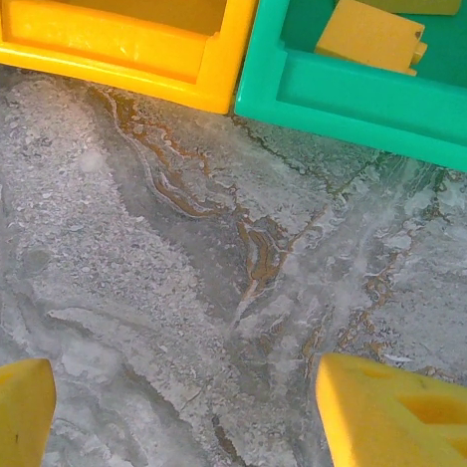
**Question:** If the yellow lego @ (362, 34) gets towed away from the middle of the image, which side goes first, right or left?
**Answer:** Right.

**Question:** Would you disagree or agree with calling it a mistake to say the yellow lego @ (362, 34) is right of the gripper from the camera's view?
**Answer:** Disagree.

